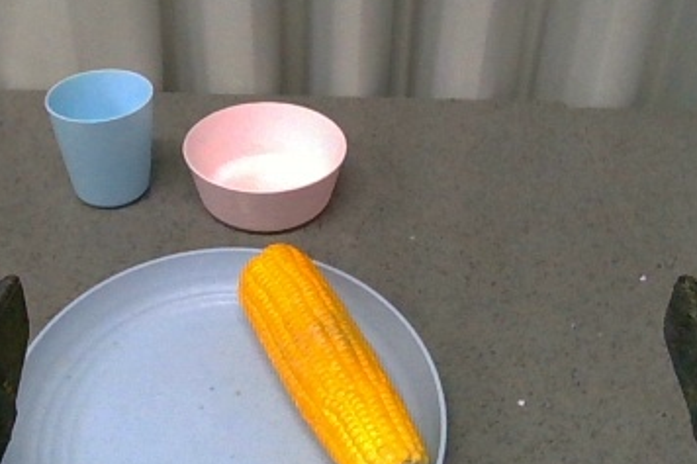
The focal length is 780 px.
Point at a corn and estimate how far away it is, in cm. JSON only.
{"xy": [341, 390], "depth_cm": 37.7}
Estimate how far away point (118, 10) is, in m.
0.700
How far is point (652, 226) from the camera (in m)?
0.557
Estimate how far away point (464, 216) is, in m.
0.569
